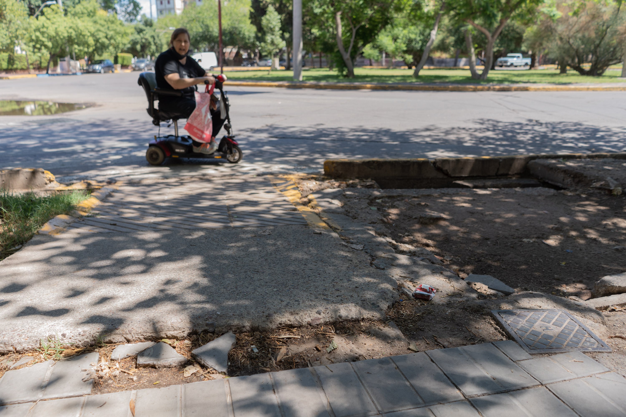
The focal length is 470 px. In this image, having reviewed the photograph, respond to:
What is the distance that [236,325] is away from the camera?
2.65 metres

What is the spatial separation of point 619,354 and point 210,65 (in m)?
36.9

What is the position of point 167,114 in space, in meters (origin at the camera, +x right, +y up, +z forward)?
(-1.98, 1.28, 6.44)

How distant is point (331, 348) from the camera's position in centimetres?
253

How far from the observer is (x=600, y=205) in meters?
5.27

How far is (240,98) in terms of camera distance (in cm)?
1647

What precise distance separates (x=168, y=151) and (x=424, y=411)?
18.5 feet

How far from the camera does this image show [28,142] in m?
8.46

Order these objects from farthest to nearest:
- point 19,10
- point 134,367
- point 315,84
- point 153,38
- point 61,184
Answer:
point 153,38 → point 19,10 → point 315,84 → point 61,184 → point 134,367

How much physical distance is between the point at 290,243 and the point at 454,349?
1.70 m

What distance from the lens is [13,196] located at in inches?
183

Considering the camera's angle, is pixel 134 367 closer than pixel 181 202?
Yes

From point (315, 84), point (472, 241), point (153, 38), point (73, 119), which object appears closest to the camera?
point (472, 241)

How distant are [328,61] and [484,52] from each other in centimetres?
1849

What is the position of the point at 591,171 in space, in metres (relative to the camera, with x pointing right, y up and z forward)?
(3.53, 0.47, 5.99)

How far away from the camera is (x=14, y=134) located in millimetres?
9312

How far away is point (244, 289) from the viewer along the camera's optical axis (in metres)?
2.99

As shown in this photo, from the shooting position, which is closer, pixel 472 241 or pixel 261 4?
pixel 472 241

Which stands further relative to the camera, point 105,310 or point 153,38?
point 153,38

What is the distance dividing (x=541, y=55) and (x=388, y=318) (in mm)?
60844

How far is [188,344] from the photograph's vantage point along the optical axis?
2.55 metres

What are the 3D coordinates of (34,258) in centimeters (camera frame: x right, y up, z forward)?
(-202, -36, 342)

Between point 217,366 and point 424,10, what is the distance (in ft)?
79.7
